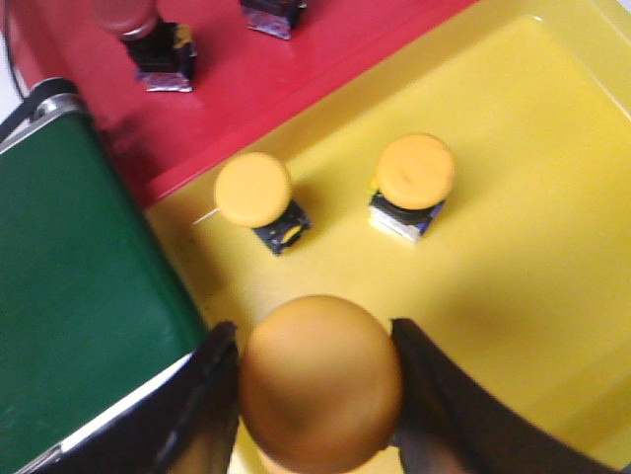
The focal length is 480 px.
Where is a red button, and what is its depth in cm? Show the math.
Position in the image: (134, 15)
Opposite edges: (97, 19), (157, 19)
Span in pixels = 157 - 97 = 60 px
Physical span ≈ 3.2 cm
Depth = focal length × physical span / span in pixels = 480 × 3.2 / 60 = 25.6 cm
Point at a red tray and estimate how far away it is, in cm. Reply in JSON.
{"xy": [295, 68], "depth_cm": 33.3}
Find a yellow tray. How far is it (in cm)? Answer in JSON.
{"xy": [532, 197], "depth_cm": 29.4}
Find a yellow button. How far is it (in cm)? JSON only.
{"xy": [321, 385], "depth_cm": 9.6}
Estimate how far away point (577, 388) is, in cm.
26.4
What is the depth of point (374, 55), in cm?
29.5
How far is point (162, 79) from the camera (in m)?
0.32
